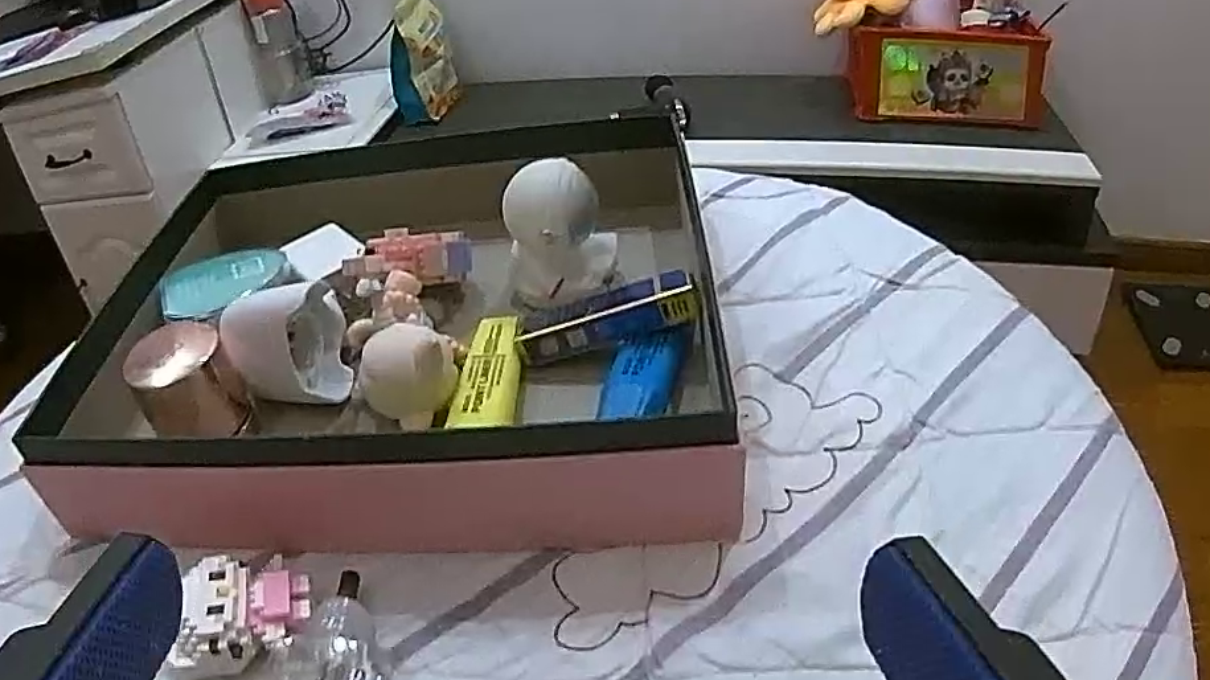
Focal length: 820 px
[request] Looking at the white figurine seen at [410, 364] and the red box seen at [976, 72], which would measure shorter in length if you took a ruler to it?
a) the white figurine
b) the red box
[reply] a
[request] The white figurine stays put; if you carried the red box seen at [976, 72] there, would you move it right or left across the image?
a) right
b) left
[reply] b
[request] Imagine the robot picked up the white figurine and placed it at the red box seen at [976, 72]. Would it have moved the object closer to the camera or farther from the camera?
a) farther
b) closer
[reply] a
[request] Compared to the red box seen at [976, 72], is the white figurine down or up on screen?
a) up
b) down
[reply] b
